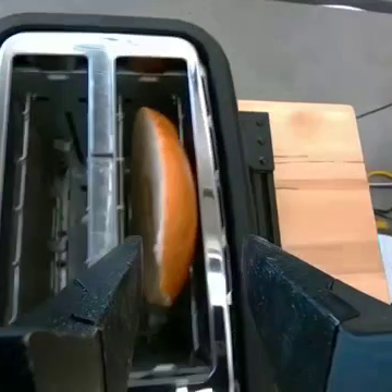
### lateral/vertical alignment correction for the toaster at column 93, row 163
A. 1.9in left, then 0.4in up
B. 1.9in right, then 0.4in up
A

### tcp to the toaster at column 93, row 163 along the approach axis, how far
A. 2.6in
B. 1.3in
A

### The bagel at column 167, row 218: how far in front of the fingers, along the direction the hand points?
A. 3.6in
B. 1.9in
B

### hmm, the bagel at column 167, row 218... left of my hand or right?
A. right
B. left
B

